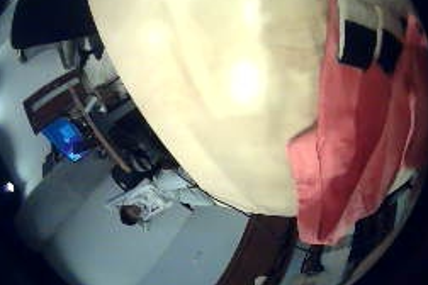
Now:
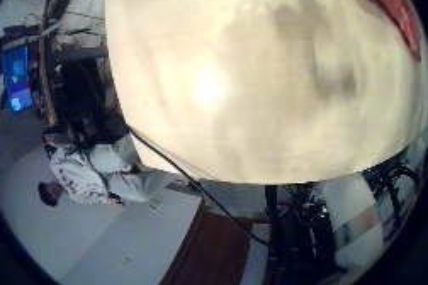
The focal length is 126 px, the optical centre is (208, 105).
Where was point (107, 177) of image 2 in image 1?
[177, 191]
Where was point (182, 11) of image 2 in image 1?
[230, 170]
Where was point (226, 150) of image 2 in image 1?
[265, 207]
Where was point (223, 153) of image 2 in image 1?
[263, 208]
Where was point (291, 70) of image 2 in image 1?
[293, 194]
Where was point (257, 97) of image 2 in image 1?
[276, 198]
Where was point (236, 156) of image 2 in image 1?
[270, 209]
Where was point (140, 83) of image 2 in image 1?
[212, 184]
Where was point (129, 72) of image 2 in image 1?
[203, 179]
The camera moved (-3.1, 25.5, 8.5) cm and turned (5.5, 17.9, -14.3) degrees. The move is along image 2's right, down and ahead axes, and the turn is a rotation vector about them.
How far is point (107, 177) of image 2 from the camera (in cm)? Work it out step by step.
Same point in image 1: (177, 191)
Lens distortion: too large to triangulate
Depth by eye ≈ 79.8 cm
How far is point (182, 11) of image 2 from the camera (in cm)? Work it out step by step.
Same point in image 1: (230, 170)
Lens distortion: too large to triangulate
Depth by eye ≈ 12.5 cm
